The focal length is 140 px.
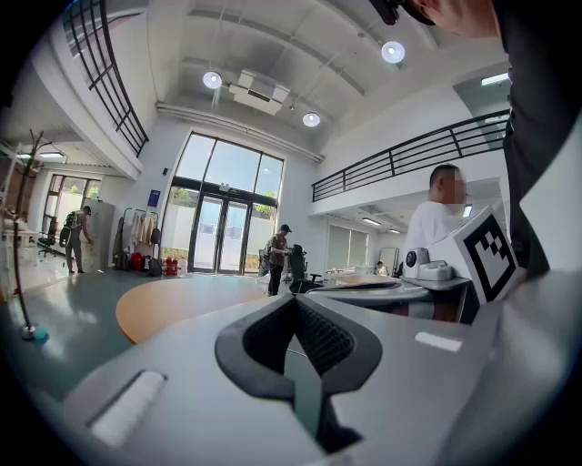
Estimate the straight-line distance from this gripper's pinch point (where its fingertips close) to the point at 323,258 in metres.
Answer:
5.521

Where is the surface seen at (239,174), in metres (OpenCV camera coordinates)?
(-1.825, -1.889, 4.314)

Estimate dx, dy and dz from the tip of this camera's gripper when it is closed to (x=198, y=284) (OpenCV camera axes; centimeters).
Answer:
(-84.0, 42.8, 91.5)

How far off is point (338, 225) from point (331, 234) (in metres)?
0.602

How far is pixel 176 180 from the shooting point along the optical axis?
130.23 inches

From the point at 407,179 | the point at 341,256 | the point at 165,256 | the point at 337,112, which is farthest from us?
the point at 341,256

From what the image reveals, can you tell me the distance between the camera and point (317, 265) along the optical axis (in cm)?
523.7

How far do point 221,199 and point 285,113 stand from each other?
3.820 meters

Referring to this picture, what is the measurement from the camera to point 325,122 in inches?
169.79

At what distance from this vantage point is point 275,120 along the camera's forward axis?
4.348m

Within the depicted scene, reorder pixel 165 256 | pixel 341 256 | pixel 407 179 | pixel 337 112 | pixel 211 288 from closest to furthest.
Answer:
pixel 211 288
pixel 407 179
pixel 165 256
pixel 337 112
pixel 341 256

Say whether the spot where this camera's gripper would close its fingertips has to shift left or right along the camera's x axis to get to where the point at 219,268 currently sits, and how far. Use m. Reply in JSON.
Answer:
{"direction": "left", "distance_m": 2.317}

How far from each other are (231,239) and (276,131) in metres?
4.146

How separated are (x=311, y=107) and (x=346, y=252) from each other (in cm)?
590.5

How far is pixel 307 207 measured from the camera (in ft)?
17.033

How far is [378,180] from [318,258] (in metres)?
3.465

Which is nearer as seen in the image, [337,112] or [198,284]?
[198,284]

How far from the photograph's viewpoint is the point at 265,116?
417.6 centimetres

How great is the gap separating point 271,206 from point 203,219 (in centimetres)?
229.0

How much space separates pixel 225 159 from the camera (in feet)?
13.425

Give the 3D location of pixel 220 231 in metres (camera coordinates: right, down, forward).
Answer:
(-2.278, 0.057, 4.008)

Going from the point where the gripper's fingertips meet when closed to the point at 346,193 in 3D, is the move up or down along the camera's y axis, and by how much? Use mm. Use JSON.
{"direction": "up", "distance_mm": 1129}

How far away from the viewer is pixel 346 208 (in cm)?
395.7

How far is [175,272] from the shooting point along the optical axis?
2.919 meters

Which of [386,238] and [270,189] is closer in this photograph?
[270,189]

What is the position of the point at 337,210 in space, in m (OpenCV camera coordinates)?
(1.421, -0.613, 4.259)

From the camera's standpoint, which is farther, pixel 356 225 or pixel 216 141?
pixel 356 225
